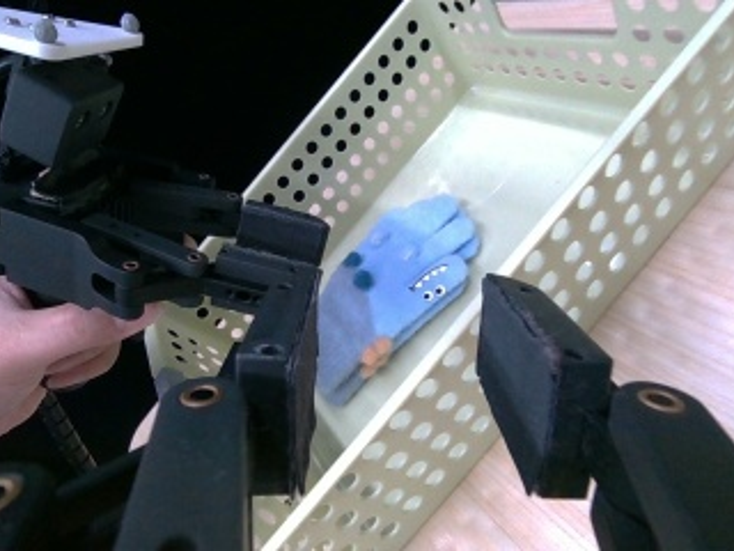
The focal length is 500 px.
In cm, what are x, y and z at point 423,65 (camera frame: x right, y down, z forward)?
(3.9, -14.7, 35.0)

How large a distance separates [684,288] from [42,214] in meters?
0.253

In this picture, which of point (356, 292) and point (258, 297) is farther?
point (356, 292)

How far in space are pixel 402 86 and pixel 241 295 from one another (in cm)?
22.1

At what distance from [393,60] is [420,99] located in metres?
0.036

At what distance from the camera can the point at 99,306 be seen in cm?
17.1

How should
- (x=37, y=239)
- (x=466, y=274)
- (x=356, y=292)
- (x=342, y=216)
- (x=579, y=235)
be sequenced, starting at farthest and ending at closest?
(x=342, y=216) > (x=356, y=292) > (x=466, y=274) > (x=579, y=235) > (x=37, y=239)

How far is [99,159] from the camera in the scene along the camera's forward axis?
217 mm

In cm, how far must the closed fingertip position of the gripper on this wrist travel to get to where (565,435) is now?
4.8

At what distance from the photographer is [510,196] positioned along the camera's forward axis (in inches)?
11.79

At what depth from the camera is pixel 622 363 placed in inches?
8.42

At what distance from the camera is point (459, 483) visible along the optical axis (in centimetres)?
22.7

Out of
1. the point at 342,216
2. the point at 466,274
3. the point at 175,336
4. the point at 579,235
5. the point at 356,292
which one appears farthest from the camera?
the point at 342,216

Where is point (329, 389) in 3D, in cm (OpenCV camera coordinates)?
(-2.1, 6.3, 27.5)

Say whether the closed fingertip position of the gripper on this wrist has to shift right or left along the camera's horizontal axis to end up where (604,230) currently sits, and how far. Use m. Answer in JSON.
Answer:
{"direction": "right", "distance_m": 0.087}

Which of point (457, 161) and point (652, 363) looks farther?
point (457, 161)

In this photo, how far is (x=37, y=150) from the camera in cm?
18.3

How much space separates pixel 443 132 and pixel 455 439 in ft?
0.789

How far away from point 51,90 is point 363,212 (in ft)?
0.752

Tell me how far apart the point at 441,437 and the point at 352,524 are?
0.048 metres

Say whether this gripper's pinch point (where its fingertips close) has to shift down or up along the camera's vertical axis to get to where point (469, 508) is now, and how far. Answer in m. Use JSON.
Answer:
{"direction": "down", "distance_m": 0.096}

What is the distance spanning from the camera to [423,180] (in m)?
0.358

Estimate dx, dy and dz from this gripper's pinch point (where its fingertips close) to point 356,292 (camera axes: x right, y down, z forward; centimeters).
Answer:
(-1.1, 0.4, 18.1)

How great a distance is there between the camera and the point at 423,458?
0.655 ft

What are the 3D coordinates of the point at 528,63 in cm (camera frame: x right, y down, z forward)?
(9.8, -12.9, 30.5)

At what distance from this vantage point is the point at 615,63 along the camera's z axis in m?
0.254

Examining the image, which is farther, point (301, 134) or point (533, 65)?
point (301, 134)
